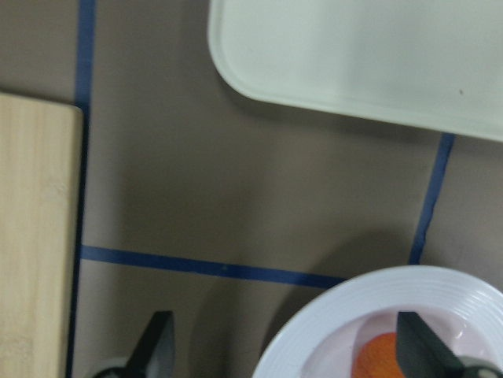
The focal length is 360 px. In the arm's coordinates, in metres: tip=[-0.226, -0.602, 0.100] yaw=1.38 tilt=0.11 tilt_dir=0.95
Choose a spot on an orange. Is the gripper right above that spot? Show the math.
Orange: at (376, 360)
Spot straight below the gripper: (257, 247)
Offset right in the image ≈ 0.085 m
Offset up in the image ≈ -0.084 m
Image right, in the arm's axes = (cos(yaw), sin(yaw)) = (cos(1.38), sin(1.38)) = (0.190, 0.982)
Image up, in the arm's axes = (-sin(yaw), cos(yaw)) = (-0.982, 0.190)
Move = offset right * image right + offset up * image up = 0.085 * (0.190, 0.982) + (-0.084) * (-0.982, 0.190) = (0.099, 0.068) m
Target = tip + move = (-0.226, -0.602) + (0.099, 0.068) = (-0.127, -0.534) m
Distance to move = sqrt(0.099^2 + 0.068^2) = 0.120 m
Lined up (within 0.02 m)? 0.120 >= 0.02, so no
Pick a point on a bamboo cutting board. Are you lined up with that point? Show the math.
Bamboo cutting board: at (41, 131)
Spot straight below the gripper: (257, 247)
Offset right in the image ≈ -0.137 m
Offset up in the image ≈ 0.085 m
Image right, in the arm's axes = (cos(yaw), sin(yaw)) = (cos(1.38), sin(1.38)) = (0.190, 0.982)
Image up, in the arm's axes = (-sin(yaw), cos(yaw)) = (-0.982, 0.190)
Move = offset right * image right + offset up * image up = -0.137 * (0.190, 0.982) + 0.085 * (-0.982, 0.190) = (-0.110, -0.118) m
Target = tip + move = (-0.226, -0.602) + (-0.110, -0.118) = (-0.336, -0.720) m
Distance to move = sqrt((-0.110)^2 + (-0.118)^2) = 0.161 m
Lined up (within 0.02 m)? 0.161 >= 0.02, so no
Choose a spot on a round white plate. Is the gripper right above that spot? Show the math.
Round white plate: at (317, 346)
Spot straight below the gripper: (257, 247)
Offset right in the image ≈ 0.040 m
Offset up in the image ≈ -0.072 m
Image right, in the arm's axes = (cos(yaw), sin(yaw)) = (cos(1.38), sin(1.38)) = (0.190, 0.982)
Image up, in the arm's axes = (-sin(yaw), cos(yaw)) = (-0.982, 0.190)
Move = offset right * image right + offset up * image up = 0.040 * (0.190, 0.982) + (-0.072) * (-0.982, 0.190) = (0.078, 0.026) m
Target = tip + move = (-0.226, -0.602) + (0.078, 0.026) = (-0.148, -0.576) m
Distance to move = sqrt(0.078^2 + 0.026^2) = 0.082 m
Lined up (within 0.02 m)? 0.082 >= 0.02, so no
